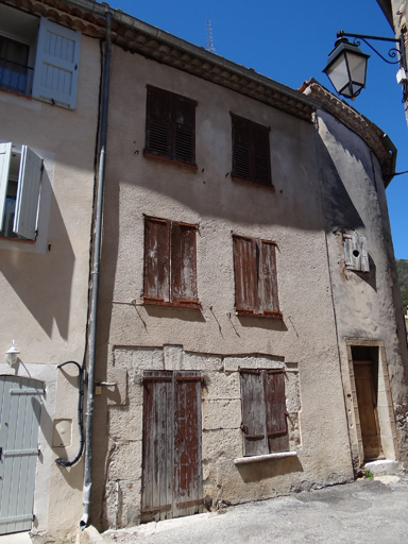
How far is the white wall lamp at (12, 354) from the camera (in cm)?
582.8
